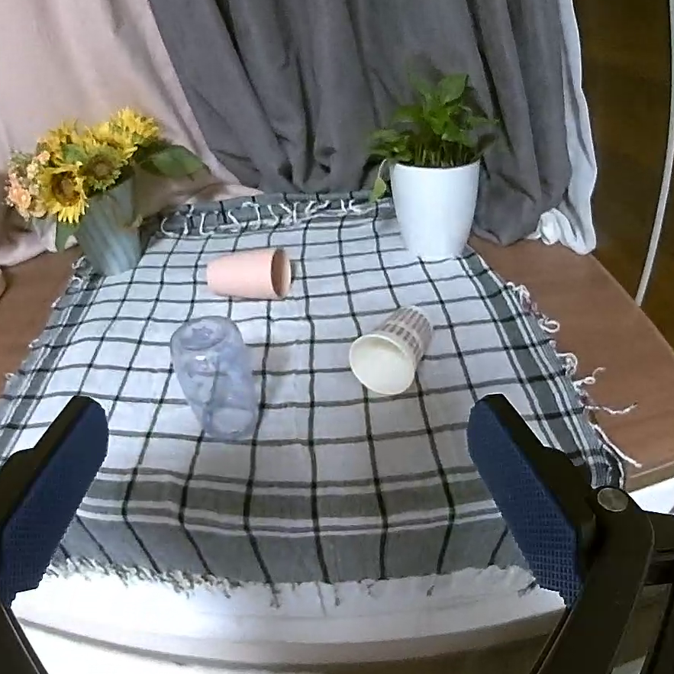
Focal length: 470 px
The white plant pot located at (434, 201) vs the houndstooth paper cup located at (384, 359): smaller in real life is the houndstooth paper cup.
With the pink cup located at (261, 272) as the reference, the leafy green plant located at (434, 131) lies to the right in the picture.
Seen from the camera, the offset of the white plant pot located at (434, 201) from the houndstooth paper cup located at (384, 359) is 111 millimeters to the right, 190 millimeters up and 175 millimeters forward.
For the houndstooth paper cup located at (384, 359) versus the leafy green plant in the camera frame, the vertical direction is down.
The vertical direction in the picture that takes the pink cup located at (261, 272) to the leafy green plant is up.
